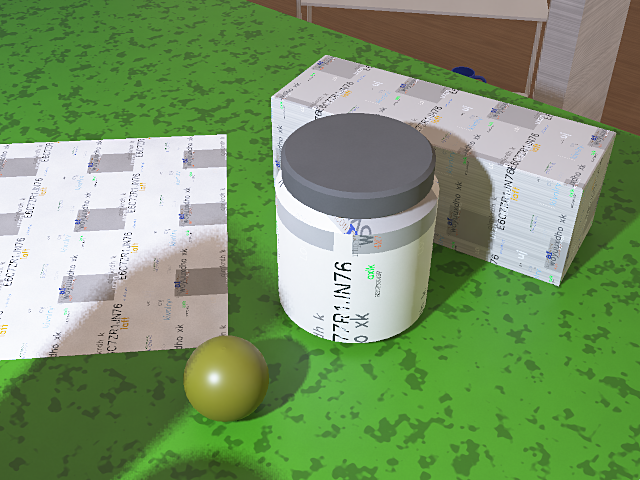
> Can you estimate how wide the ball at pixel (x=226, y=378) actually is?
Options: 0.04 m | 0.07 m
0.04 m
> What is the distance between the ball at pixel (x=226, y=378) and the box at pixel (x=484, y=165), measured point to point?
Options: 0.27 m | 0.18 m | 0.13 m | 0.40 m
0.18 m
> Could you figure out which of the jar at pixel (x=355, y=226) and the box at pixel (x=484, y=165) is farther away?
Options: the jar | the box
the box
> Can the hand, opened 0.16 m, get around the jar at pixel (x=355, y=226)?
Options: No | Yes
Yes
